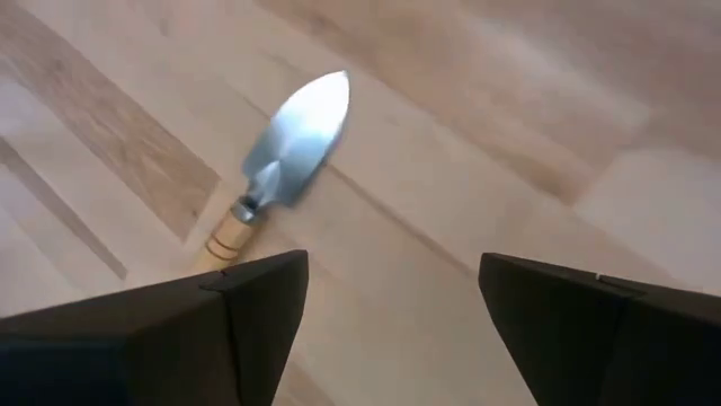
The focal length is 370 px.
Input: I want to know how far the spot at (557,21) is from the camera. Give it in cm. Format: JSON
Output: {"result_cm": 14.4}
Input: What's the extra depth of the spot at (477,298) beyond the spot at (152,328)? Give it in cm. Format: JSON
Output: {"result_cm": 11.8}
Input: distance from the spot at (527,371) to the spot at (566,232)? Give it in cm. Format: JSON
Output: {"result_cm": 7.8}
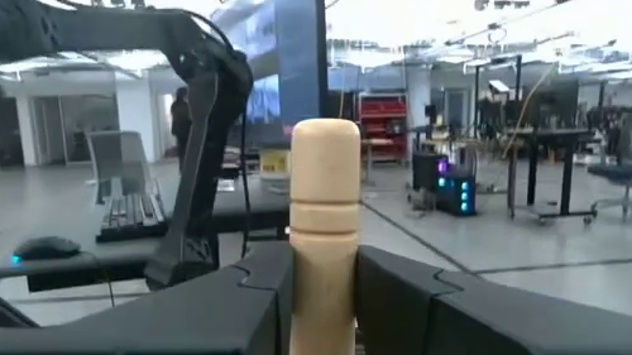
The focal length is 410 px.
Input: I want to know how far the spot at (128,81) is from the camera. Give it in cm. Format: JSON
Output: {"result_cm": 450.2}
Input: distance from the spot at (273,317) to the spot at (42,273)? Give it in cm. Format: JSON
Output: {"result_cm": 87.2}
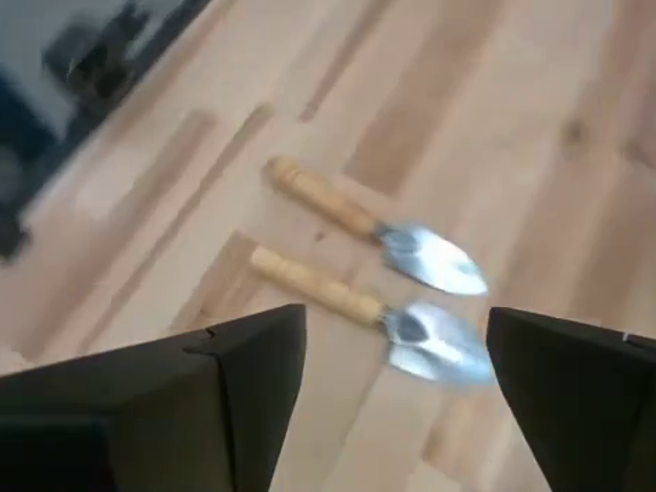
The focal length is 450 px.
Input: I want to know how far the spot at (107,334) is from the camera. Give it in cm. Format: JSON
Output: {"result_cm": 30.3}
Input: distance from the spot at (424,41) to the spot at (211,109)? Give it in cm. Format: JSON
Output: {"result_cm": 18.7}
